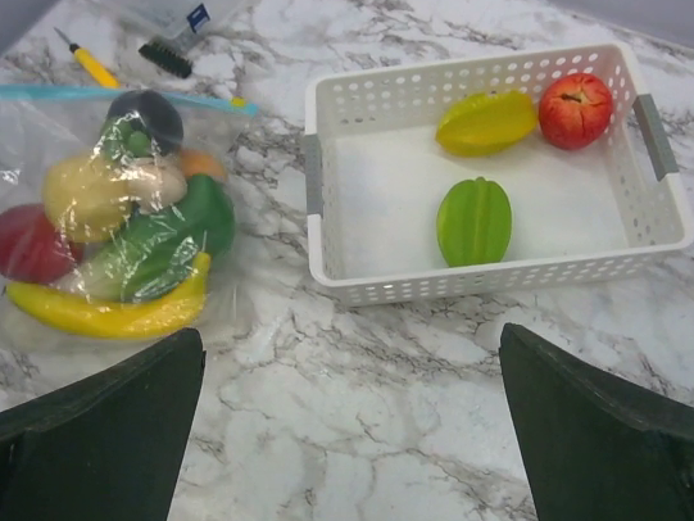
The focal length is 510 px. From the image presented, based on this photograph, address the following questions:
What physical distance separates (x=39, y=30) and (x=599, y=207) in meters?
0.717

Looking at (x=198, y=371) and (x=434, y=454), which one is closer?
(x=198, y=371)

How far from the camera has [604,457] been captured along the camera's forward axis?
0.264 feet

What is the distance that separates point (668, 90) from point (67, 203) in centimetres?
59.1

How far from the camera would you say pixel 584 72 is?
455 millimetres

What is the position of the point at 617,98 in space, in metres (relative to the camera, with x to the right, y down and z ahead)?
(0.248, -0.148, 0.449)

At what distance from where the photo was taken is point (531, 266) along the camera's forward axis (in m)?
0.373

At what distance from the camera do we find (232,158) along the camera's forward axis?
551 mm

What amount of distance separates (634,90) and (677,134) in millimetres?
112

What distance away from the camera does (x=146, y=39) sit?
0.640 metres

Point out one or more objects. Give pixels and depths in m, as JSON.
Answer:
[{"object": "basket", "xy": [495, 280], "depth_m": 0.411}]

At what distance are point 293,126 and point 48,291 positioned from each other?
28.8 centimetres

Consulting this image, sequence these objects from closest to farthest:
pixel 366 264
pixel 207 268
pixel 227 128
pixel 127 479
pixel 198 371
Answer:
pixel 127 479 → pixel 198 371 → pixel 207 268 → pixel 366 264 → pixel 227 128

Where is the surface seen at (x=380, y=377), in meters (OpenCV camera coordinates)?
(0.029, 0.102, 0.437)

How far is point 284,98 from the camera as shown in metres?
0.574

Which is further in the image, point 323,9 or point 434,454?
point 323,9

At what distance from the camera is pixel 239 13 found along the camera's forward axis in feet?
2.094

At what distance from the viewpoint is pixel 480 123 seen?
18.70 inches
